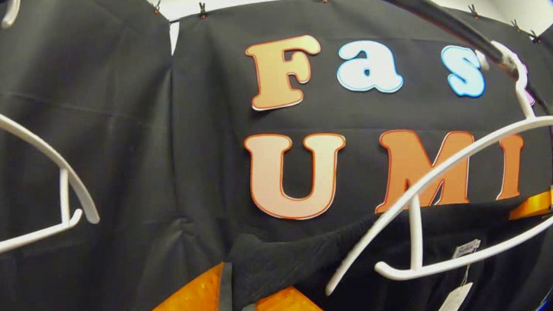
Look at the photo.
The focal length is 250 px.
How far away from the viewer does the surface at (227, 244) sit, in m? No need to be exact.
roughly 0.83 m

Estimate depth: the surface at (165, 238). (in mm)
roughly 758 mm

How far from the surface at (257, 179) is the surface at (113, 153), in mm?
roughly 469 mm

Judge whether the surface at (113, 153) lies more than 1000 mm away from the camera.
no

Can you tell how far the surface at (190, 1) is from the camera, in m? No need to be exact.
roughly 1.14 m

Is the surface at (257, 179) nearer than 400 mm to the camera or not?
no

